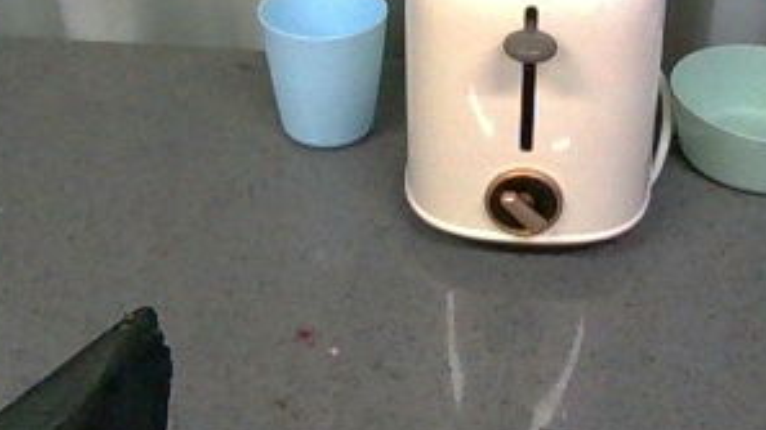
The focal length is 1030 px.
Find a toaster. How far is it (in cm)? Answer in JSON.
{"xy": [535, 32], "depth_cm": 46.8}
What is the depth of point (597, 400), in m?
0.471
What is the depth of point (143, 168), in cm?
62.0
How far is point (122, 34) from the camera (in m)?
0.760
